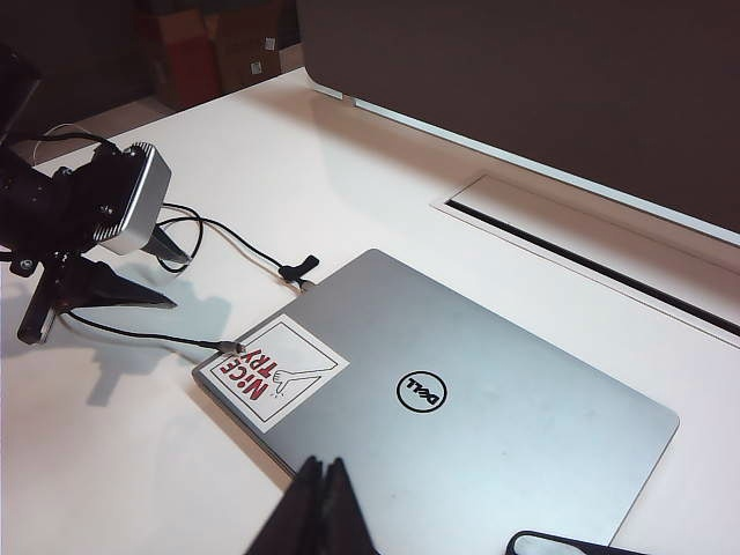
Q1. I'm curious how wide the white sticker at [286, 364] is.
A) 1 centimetre B) 2 centimetres C) 4 centimetres D) 9 centimetres
A1. D

Q2. depth from camera for the silver laptop at [474, 434]
A) 72 centimetres B) 21 centimetres C) 12 centimetres D) 39 centimetres
A2. D

Q3. What's the 3D distance the silver laptop at [474, 434] to the white sticker at [286, 364]?
A) 32 centimetres B) 9 centimetres C) 17 centimetres
A3. C

